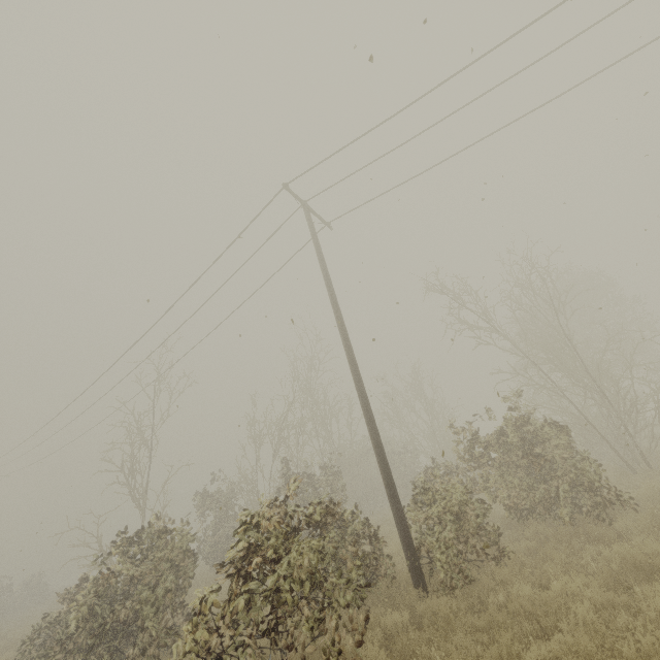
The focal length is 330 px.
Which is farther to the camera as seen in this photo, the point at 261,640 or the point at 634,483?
the point at 634,483

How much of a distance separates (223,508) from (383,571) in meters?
13.5

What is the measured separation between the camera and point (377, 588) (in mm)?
8086

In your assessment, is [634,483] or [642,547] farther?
[634,483]

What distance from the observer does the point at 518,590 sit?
6281 millimetres

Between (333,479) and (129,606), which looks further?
(333,479)

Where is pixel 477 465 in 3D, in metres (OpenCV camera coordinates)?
(4.75, 4.36, 10.60)

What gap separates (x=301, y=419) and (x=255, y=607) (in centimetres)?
1371

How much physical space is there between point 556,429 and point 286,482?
1098 centimetres

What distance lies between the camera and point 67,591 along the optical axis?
402 inches

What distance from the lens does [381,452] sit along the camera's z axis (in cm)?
837

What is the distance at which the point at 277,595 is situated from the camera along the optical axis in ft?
17.8

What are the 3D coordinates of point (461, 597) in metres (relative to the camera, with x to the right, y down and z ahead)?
(2.52, 5.13, 6.32)

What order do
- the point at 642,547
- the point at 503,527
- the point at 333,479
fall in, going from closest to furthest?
the point at 642,547, the point at 503,527, the point at 333,479

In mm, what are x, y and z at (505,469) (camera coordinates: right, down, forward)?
(5336, 4241, 10016)

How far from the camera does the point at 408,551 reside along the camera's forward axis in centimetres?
745

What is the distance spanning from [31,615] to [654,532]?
3437 centimetres

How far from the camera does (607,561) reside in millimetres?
6492

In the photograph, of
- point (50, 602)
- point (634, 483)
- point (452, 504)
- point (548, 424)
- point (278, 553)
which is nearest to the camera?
point (278, 553)

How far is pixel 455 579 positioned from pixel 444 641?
1.85m

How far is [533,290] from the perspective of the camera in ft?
51.8

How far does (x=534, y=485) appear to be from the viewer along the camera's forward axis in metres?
9.31

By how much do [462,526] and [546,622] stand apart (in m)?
2.64
